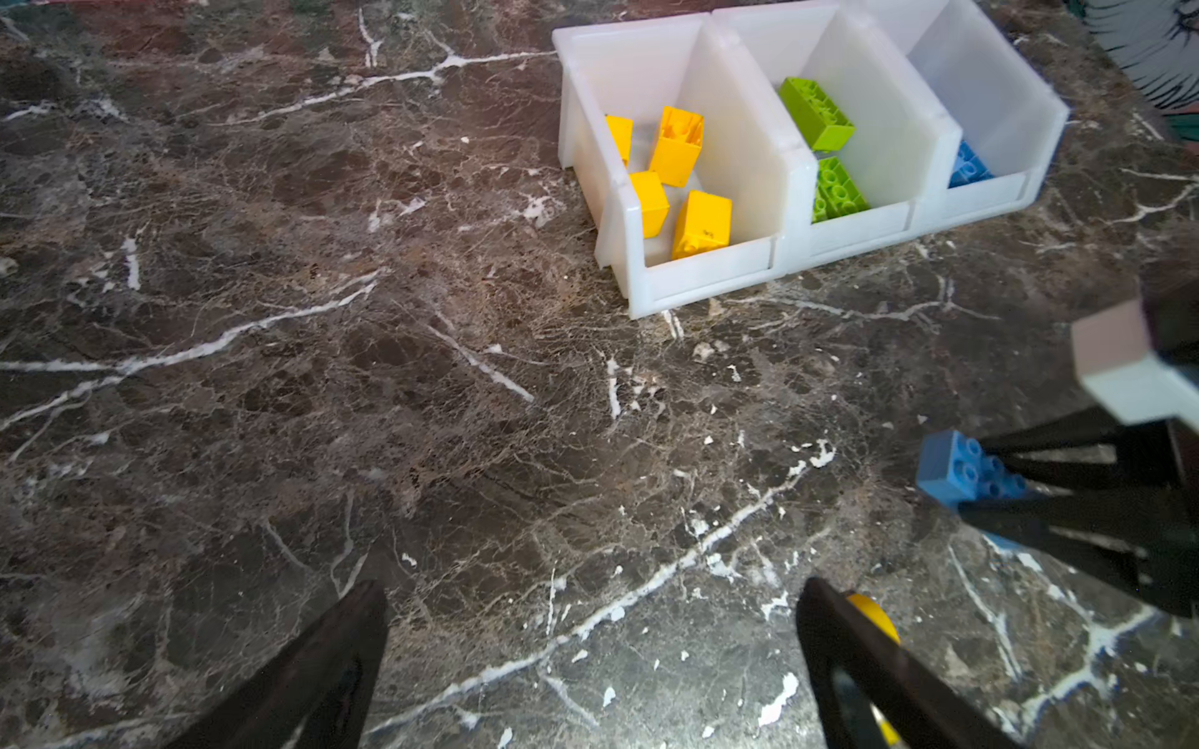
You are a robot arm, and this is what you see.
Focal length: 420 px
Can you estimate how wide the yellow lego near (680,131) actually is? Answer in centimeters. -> 3.3 cm.
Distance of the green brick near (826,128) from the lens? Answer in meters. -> 0.327 m.
